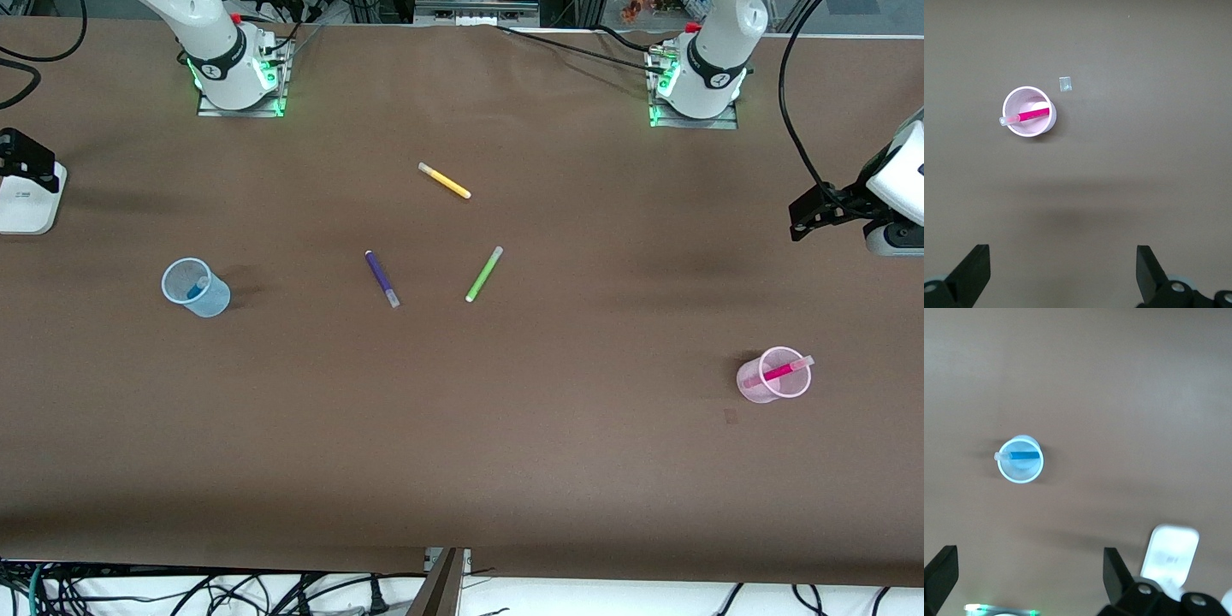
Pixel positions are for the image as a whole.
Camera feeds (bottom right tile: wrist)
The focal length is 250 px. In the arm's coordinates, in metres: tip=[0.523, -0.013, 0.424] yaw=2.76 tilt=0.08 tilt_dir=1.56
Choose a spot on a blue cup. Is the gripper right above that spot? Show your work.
Blue cup: at (1019, 474)
Where the gripper would land: (1037, 455)
Gap right in the picture ~ -0.041 m
Gap up in the picture ~ -0.036 m
Picture right, in the arm's axes = (cos(yaw), sin(yaw)) = (cos(2.76), sin(2.76)) = (-0.928, 0.372)
Picture up, in the arm's axes = (-sin(yaw), cos(yaw)) = (-0.372, -0.928)
Move = gap right * picture right + gap up * picture up = -0.041 * (-0.928, 0.372) + (-0.036) * (-0.372, -0.928) = (0.051, 0.018) m
New position = tip + move = (0.523, -0.013) + (0.051, 0.018) = (0.574, 0.005) m
Distance to move = sqrt(0.051**2 + 0.018**2) = 0.054 m
Lined up (within 0.02 m)? 0.054 >= 0.02, so no
